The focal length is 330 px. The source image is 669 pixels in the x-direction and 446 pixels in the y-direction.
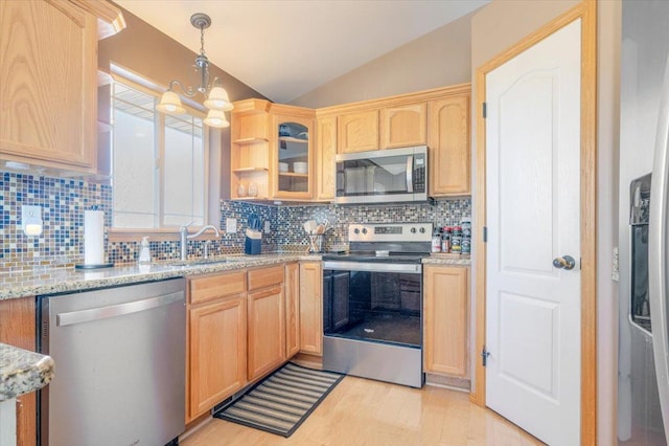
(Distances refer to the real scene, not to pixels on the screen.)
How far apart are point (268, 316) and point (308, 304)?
417 mm

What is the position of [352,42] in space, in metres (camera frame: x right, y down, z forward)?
(0.16, -1.58, 2.92)

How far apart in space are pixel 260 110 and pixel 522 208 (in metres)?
2.19

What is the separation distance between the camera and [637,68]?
2.53 feet

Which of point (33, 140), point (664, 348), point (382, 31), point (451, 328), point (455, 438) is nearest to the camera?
point (664, 348)

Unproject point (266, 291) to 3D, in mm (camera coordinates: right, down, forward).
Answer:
(-492, 492, 2385)

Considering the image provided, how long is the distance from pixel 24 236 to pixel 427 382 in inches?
102

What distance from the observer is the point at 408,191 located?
266 centimetres

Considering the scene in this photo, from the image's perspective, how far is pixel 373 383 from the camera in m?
2.46

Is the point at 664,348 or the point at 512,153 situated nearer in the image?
the point at 664,348

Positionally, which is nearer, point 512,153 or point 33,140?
point 33,140

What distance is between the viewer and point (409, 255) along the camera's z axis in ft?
9.39

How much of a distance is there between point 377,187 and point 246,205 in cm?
126

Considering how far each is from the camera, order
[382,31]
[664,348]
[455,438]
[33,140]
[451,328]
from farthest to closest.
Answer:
[382,31]
[451,328]
[455,438]
[33,140]
[664,348]

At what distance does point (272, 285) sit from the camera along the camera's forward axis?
8.07 ft

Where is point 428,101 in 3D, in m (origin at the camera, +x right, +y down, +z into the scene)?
(0.76, -0.99, 2.70)

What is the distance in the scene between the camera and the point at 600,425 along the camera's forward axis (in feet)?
4.91

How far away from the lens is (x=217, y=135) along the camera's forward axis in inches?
113

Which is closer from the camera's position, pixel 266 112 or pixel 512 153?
pixel 512 153

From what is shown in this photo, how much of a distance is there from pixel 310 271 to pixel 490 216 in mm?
1406

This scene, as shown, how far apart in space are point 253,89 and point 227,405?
2684mm

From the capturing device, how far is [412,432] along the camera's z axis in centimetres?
185

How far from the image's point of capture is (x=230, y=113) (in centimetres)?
296
